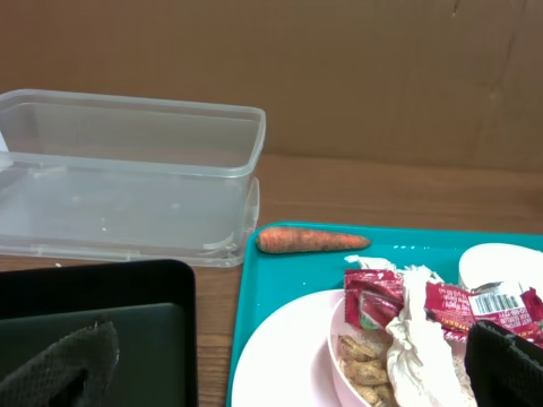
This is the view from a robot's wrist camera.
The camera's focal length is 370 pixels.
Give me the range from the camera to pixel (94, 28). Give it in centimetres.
53.5
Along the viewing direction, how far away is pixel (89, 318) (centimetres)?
30.1
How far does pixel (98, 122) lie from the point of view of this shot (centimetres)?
47.8
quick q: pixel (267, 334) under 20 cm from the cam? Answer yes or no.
no
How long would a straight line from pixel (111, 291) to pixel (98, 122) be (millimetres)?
260
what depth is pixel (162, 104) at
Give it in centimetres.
46.2
